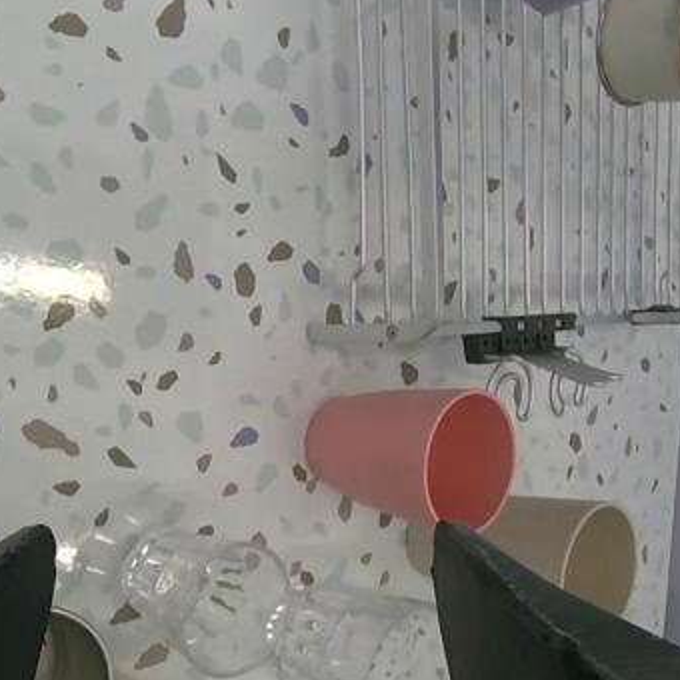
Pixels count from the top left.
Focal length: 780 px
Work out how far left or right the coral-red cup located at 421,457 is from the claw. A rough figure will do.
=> 3 inches to the right or so.
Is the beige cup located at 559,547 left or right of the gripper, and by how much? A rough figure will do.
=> 6 inches to the right, approximately.
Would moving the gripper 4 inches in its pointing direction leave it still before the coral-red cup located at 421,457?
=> Yes.
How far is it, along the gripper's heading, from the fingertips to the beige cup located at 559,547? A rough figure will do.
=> About 6 inches, forward only.
